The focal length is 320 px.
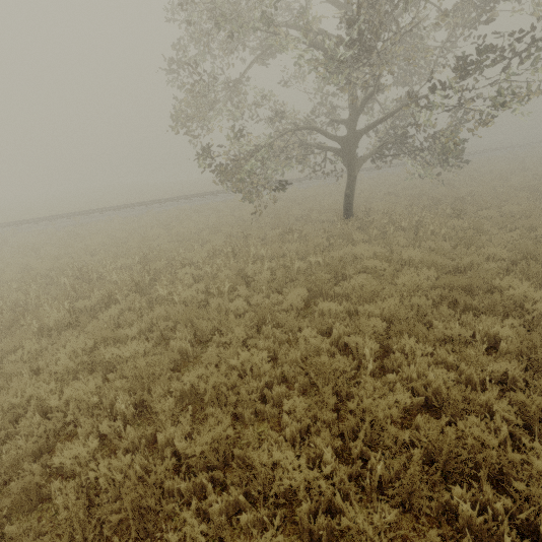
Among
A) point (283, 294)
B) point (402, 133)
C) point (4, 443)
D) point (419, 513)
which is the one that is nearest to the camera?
point (419, 513)

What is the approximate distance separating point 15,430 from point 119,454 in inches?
71.0

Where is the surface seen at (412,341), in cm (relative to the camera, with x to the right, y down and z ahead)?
(226, 114, 539)

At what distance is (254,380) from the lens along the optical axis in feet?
16.5

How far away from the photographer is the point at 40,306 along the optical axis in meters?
8.47

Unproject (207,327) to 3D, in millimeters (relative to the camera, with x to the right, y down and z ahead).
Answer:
(-1385, 1218, 6930)

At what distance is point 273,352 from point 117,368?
10.2ft

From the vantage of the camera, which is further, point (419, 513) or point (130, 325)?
point (130, 325)

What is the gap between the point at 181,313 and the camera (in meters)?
7.53

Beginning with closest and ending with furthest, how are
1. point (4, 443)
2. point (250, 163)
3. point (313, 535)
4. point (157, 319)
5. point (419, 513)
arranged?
point (313, 535), point (419, 513), point (4, 443), point (157, 319), point (250, 163)

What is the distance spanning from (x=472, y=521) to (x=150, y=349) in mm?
5507

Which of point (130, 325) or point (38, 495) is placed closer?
point (38, 495)

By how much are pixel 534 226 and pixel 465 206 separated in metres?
3.02

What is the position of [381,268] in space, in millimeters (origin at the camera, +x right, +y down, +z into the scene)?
(2906, -66, 8875)

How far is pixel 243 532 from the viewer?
11.1 feet

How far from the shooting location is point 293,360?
5.75 meters

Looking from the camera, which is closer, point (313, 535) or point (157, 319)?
point (313, 535)

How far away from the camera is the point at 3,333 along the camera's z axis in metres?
7.33

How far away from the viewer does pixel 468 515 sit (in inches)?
128

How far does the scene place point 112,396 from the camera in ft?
16.4

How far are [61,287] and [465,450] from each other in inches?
430

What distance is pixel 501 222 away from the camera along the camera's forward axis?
11.9 m
